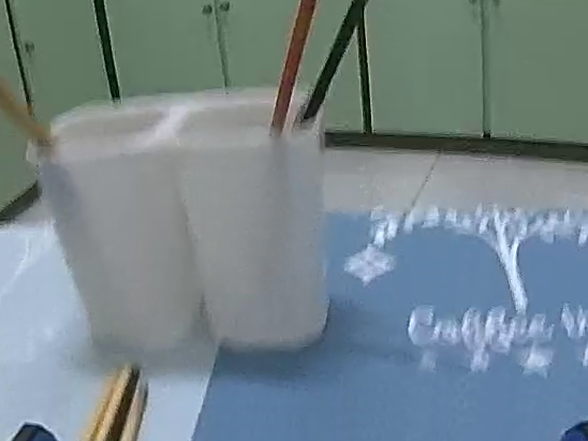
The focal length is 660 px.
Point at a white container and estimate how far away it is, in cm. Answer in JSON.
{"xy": [251, 187], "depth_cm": 30.2}
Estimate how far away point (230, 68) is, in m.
2.060
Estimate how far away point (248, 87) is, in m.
2.072
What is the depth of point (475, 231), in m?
0.439
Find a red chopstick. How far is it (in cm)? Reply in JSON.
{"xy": [281, 108], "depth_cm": 28.1}
